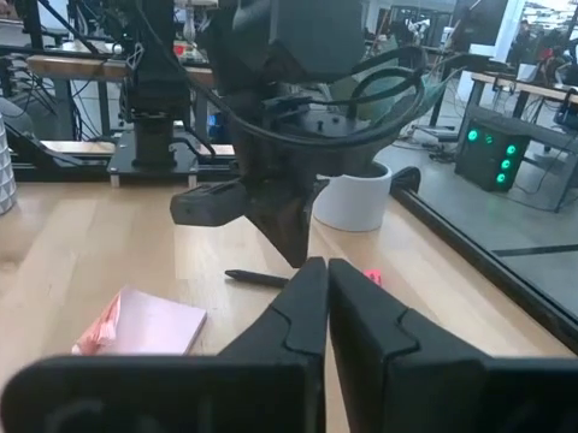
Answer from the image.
camera to the surface at [513, 82] distance pls
Tell me briefly.
Answer: I'd say 3.286 meters.
Which of these two is further from the camera: the surface at [528, 102], the surface at [326, 260]? Tell me briefly.
Answer: That would be the surface at [528, 102].
What depth does the camera see the surface at [270, 265] at? Tell me briefly.
Answer: It's about 0.417 meters away.
What's the as-the-crow-flies distance from the surface at [47, 354] to the surface at [513, 82]? Tell me briefly.
Answer: Best guess: 3.864 meters.
How far does the camera sit from the surface at [176, 171]? Tell me briefly.
Answer: 0.567 meters, roughly.
